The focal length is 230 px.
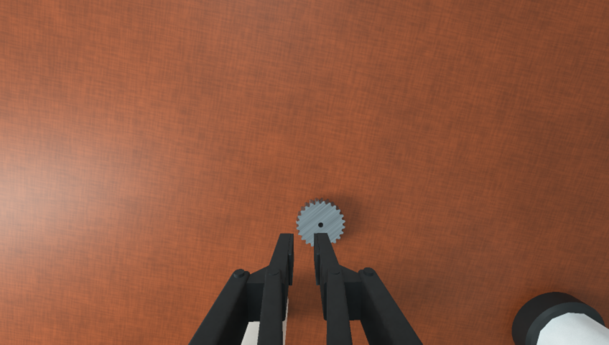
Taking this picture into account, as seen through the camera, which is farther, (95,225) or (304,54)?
(95,225)

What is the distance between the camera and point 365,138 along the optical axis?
23.9cm

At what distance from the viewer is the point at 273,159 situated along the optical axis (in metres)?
0.241

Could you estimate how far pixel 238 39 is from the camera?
8.78 inches

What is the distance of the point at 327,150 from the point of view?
0.240m

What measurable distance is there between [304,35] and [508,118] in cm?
22.4

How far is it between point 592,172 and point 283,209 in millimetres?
334

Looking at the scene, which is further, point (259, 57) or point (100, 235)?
point (100, 235)

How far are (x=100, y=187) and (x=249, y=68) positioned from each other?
0.200 meters

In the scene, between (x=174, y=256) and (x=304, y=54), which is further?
(x=174, y=256)

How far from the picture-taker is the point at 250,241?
0.833ft

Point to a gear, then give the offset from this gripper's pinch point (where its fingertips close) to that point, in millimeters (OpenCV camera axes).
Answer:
(319, 215), offset (16, -5, 85)

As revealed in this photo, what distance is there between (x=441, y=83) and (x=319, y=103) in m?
0.124

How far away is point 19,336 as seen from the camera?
26.8cm

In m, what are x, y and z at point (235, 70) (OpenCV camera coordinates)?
(-0.068, -0.101, 0.227)

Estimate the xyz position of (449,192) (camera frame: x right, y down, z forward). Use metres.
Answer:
(0.156, 0.022, 0.249)

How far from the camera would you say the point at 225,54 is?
22.5 centimetres

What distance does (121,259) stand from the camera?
25.5 cm
